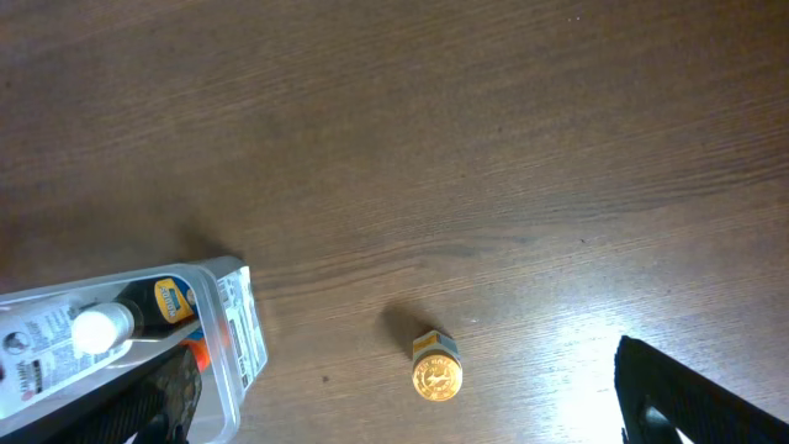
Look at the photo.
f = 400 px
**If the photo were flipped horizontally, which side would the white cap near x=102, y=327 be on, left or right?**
right

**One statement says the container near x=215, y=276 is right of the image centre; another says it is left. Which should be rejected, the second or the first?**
the first

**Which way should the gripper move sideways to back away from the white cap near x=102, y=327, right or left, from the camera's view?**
right

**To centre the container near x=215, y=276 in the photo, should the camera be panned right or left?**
left

